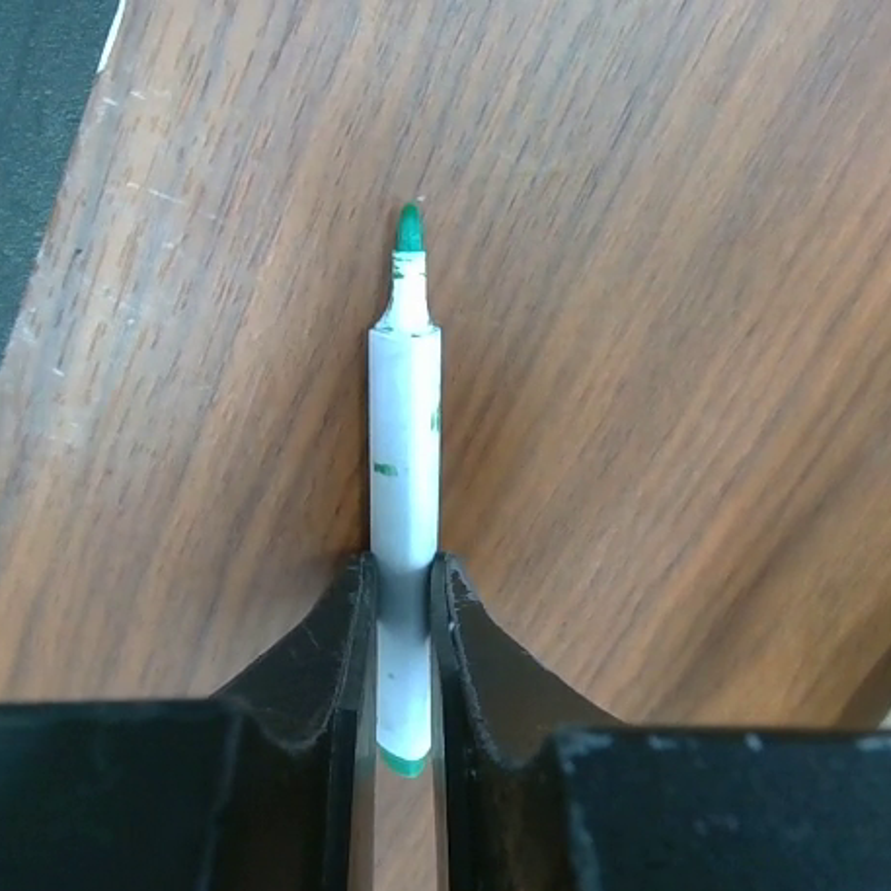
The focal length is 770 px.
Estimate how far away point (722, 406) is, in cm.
15.1
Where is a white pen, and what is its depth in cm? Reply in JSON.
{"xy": [402, 336], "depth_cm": 12.9}
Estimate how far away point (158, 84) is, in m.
0.117
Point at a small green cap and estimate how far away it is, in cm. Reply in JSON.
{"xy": [410, 219], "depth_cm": 12.8}
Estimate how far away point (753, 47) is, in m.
0.127
